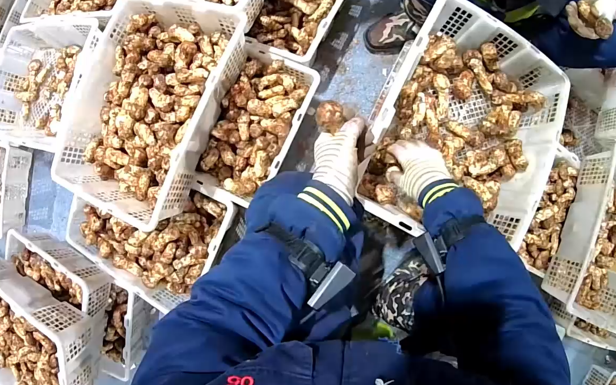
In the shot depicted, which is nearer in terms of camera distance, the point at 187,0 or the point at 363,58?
the point at 187,0

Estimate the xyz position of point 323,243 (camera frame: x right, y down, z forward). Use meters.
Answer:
(0.018, 0.060, 0.381)

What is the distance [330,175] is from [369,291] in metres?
0.58

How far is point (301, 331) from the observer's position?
44.2 centimetres

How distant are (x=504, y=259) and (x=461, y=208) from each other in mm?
113

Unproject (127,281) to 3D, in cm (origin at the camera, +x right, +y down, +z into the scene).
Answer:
(-50.0, 23.7, 76.8)

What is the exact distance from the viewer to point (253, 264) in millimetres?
350

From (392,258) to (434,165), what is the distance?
43.4 centimetres

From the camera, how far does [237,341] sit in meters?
0.30

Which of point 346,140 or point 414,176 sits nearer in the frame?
point 346,140

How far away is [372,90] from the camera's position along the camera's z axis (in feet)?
2.95

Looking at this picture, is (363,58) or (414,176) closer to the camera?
(414,176)

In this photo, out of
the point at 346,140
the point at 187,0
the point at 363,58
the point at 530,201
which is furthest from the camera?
the point at 363,58

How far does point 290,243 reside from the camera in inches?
14.79

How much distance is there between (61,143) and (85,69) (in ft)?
0.60

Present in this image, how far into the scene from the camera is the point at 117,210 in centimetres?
59.0

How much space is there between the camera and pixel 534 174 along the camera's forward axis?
0.54 metres

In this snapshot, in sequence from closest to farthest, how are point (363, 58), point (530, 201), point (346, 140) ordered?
point (346, 140) → point (530, 201) → point (363, 58)

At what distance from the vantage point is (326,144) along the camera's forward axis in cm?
44.4

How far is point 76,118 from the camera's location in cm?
63.1

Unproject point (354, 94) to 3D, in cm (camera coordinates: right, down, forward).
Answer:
(13.1, -28.4, 90.0)

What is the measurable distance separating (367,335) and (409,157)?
511 millimetres

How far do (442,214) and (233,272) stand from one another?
30.5 centimetres
